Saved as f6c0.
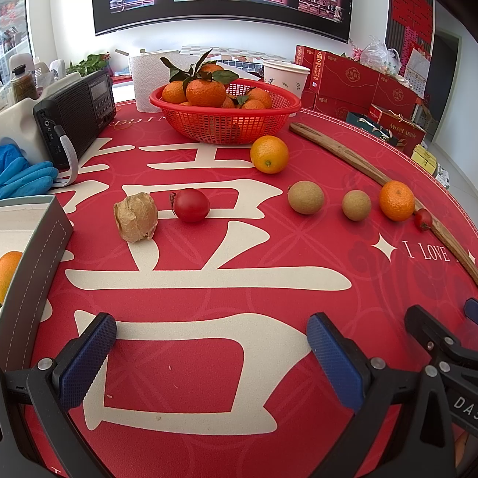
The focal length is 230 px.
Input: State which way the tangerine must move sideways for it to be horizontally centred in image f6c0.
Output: Left.
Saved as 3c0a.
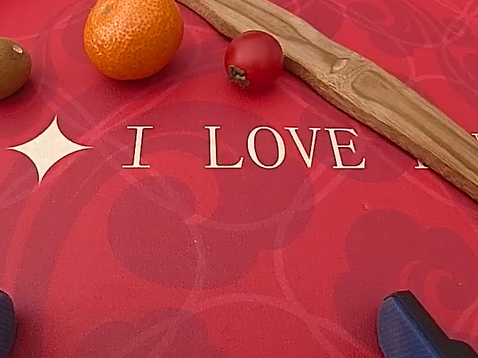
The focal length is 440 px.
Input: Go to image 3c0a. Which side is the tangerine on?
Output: Left.
